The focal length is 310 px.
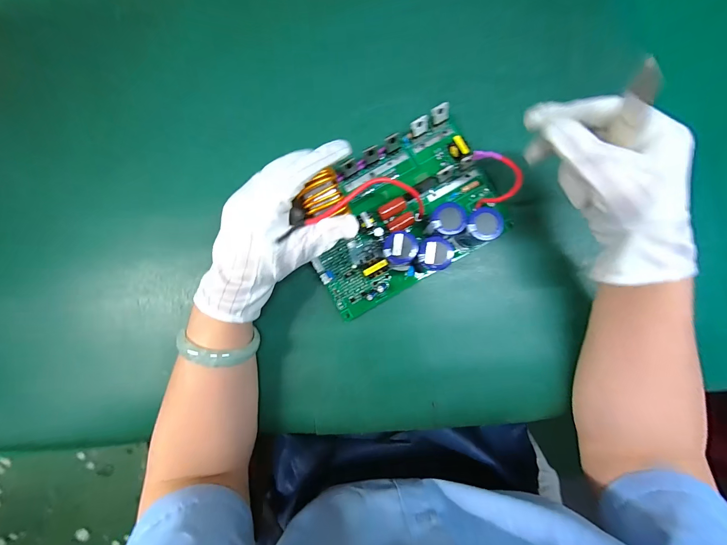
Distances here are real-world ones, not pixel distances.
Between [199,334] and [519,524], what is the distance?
0.301m

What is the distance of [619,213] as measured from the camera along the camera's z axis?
213 mm

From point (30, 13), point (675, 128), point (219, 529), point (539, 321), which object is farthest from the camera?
point (30, 13)

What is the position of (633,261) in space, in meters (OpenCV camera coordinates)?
(0.196, -0.008, 0.226)

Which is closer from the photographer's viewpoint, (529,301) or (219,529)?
(219,529)

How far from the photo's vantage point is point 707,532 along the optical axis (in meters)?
0.213

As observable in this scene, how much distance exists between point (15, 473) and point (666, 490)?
30.91 inches

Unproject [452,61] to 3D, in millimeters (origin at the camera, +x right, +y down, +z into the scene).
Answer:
(96, -231, 341)

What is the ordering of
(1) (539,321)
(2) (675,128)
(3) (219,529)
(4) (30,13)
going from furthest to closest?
(4) (30,13) > (1) (539,321) > (3) (219,529) > (2) (675,128)

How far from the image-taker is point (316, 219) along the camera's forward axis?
0.837 feet

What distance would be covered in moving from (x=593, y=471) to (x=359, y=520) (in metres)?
0.225

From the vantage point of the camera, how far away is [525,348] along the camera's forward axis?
320 millimetres

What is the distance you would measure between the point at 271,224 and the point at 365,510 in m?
0.261

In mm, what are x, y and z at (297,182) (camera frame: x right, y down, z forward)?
(-54, -73, 253)

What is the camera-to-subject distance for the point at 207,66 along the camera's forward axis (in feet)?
1.379

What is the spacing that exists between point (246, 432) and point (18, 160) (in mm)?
442

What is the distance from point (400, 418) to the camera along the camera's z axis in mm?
315

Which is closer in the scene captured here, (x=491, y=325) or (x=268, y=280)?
(x=268, y=280)

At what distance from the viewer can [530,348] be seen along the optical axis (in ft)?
1.047

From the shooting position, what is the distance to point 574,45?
32.2 centimetres

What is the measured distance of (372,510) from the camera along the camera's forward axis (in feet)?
0.901

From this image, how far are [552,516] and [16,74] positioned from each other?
0.715 meters

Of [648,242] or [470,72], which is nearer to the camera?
[648,242]
